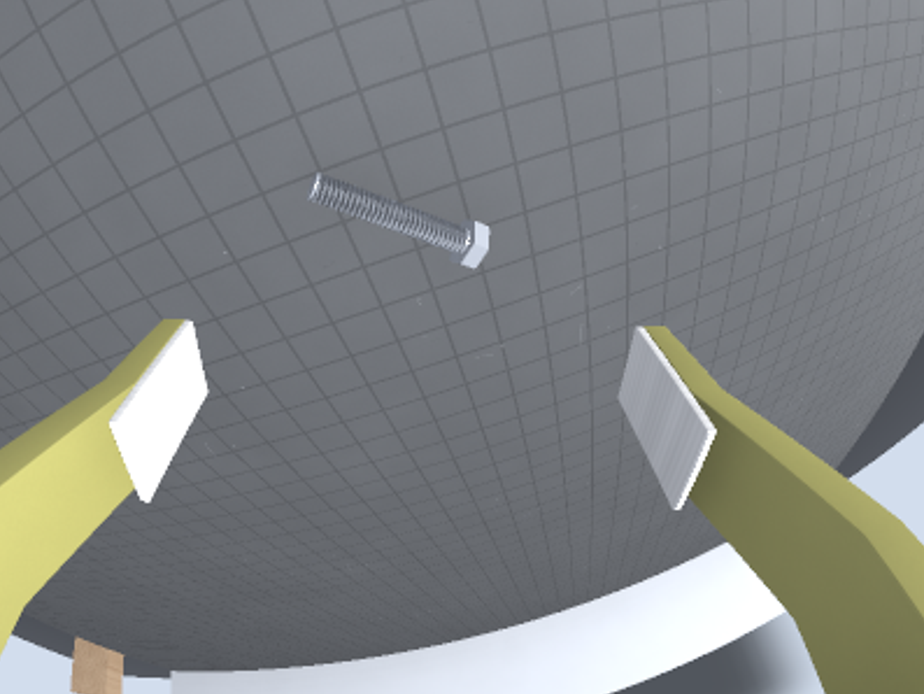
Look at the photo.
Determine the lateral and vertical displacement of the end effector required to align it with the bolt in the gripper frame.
0.3 cm to the left and 2.8 cm up
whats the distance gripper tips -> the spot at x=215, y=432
around 11.1 cm
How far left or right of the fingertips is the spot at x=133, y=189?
7.6 cm to the left
